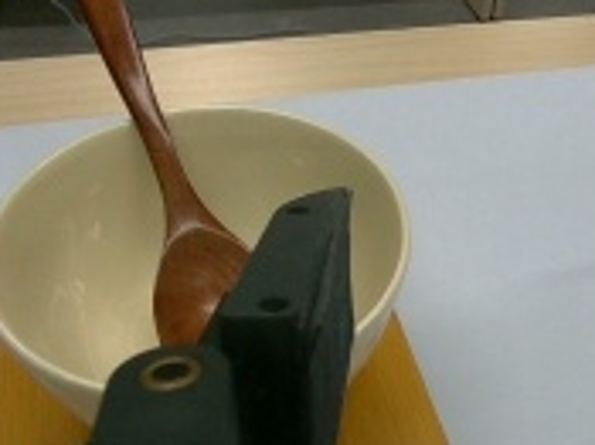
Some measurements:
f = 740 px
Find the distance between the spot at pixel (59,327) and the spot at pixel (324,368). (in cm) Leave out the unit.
18.0

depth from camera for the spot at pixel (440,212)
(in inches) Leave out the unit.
12.9

